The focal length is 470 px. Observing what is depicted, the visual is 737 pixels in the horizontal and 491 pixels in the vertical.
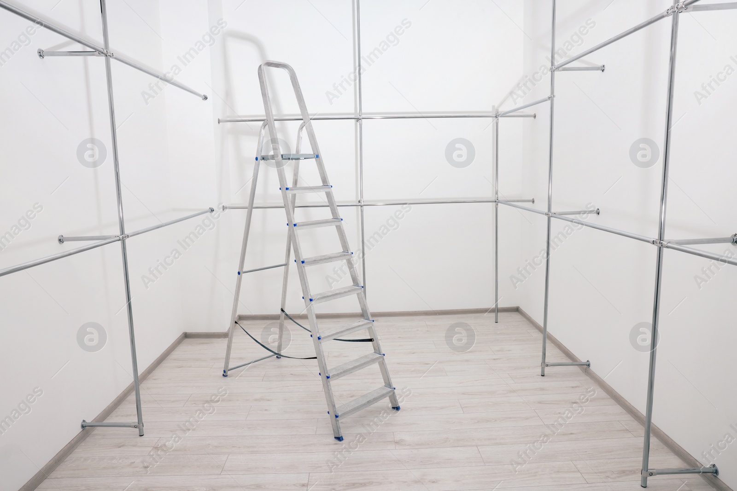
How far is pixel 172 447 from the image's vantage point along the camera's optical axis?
220cm

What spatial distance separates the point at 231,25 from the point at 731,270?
3617 millimetres

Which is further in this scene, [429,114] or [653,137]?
[429,114]

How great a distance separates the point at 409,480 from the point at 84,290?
5.79 feet

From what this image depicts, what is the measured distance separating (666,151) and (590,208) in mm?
1102

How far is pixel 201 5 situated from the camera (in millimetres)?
3322

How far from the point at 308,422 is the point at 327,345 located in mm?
1044

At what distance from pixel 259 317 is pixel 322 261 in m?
1.77

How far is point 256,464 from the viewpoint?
6.77ft

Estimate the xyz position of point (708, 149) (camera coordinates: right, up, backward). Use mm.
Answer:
(1338, 377, -1836)

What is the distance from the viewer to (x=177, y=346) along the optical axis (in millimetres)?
3494

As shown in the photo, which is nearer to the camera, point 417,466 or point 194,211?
point 417,466

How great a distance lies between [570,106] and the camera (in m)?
2.97

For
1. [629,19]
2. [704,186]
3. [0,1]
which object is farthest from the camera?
[629,19]

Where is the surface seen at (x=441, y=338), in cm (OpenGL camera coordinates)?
(56, -71, -355)

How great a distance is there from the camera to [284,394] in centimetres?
273

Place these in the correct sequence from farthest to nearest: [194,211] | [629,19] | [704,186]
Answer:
[194,211]
[629,19]
[704,186]

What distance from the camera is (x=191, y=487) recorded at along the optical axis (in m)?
1.91

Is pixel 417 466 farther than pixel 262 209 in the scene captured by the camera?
No

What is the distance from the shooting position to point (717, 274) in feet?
5.98

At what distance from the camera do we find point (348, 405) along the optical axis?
7.77ft

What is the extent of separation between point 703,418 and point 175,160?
3.40m

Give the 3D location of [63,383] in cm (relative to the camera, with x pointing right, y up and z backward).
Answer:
(-138, -62, -210)
